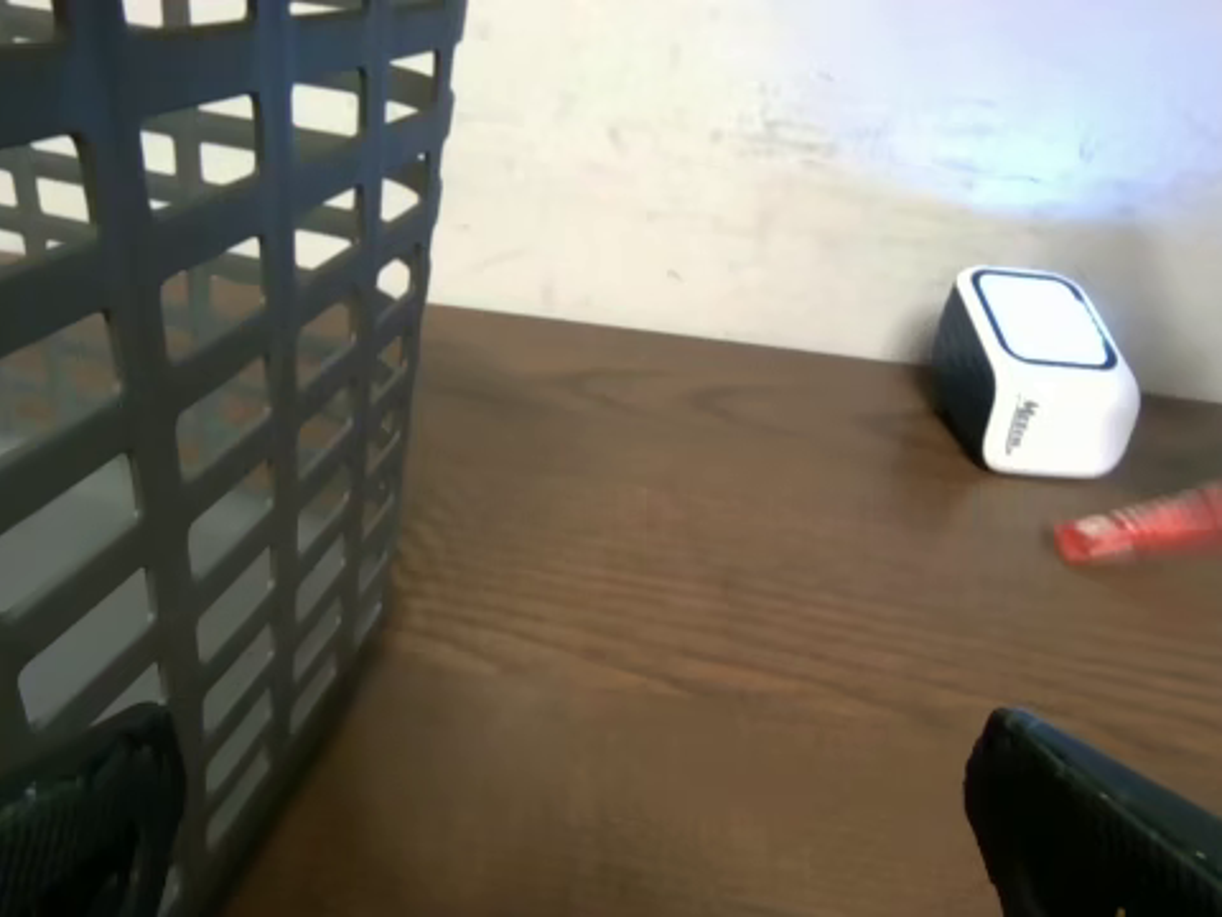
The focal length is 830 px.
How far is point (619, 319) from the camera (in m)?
0.620
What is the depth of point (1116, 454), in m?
0.475
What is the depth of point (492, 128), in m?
0.559
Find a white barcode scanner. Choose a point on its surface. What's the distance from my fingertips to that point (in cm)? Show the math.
Where the fingertips would meet: at (559, 753), depth ≈ 9.5 cm
White barcode scanner: at (1032, 373), depth ≈ 45.4 cm
Forward = object depth - fingertip depth = 45.4 - 9.5 = 35.9 cm
Right of the fingertips ≈ 25.7 cm
Down from the fingertips ≈ -8.2 cm
Total distance = √(forward² + right² + down²) = √(35.9² + 25.7² + (-8.2)²) = 44.9 cm
